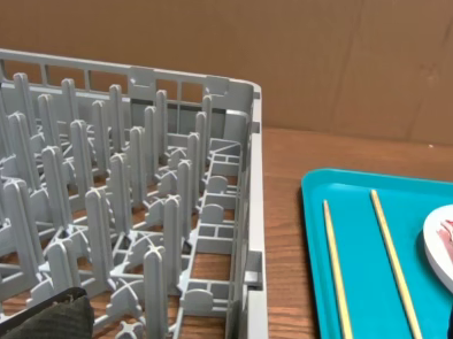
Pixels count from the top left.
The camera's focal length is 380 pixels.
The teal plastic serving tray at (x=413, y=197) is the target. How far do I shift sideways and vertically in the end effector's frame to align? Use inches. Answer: right by 7.1, then down by 6.3
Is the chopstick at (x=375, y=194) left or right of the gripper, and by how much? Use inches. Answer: right by 5.0
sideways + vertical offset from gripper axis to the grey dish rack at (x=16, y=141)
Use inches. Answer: left by 9.3, then down by 1.9
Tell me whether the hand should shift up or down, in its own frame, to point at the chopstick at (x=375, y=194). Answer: down
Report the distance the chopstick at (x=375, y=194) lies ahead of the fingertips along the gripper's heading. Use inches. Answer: 13.0
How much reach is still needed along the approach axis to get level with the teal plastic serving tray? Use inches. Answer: 13.7
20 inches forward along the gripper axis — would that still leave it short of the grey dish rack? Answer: Nope
